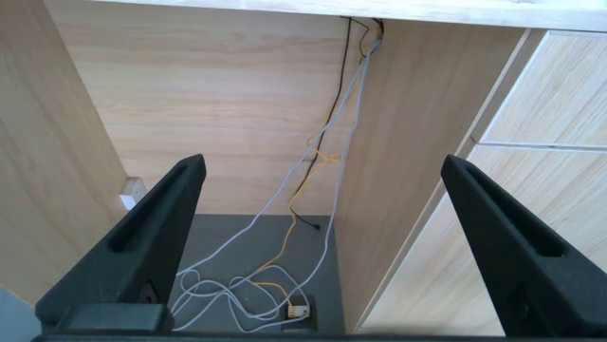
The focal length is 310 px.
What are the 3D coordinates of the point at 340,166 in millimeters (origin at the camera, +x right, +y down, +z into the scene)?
(114, -42, 1051)

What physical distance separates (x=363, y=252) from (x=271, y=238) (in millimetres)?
439

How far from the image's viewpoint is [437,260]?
556 mm

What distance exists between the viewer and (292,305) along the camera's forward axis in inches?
40.22

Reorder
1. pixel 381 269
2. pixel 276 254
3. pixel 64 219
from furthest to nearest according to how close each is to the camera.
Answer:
pixel 276 254 → pixel 64 219 → pixel 381 269

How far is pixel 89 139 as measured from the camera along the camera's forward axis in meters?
0.854

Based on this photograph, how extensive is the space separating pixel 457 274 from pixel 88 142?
3.026 ft

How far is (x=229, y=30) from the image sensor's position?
0.741 m

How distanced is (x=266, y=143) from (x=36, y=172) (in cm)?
54.2

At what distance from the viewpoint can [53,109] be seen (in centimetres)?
72.8

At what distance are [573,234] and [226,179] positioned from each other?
89.7 centimetres

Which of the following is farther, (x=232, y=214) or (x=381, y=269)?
(x=232, y=214)

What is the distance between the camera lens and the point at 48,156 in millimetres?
713

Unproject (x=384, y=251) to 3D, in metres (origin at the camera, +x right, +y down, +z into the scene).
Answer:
(0.161, 0.144, 0.658)

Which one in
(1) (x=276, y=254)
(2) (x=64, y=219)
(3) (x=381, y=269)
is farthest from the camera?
(1) (x=276, y=254)

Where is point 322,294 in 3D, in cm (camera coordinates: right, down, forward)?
(5.9, 37.1, 105.1)

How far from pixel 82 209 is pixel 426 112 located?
32.99 inches

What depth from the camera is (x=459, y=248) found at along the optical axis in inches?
20.82

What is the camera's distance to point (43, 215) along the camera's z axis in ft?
2.289

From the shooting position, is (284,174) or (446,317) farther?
(284,174)

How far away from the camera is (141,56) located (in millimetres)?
779

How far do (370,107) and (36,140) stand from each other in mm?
728

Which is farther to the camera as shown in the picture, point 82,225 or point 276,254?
point 276,254
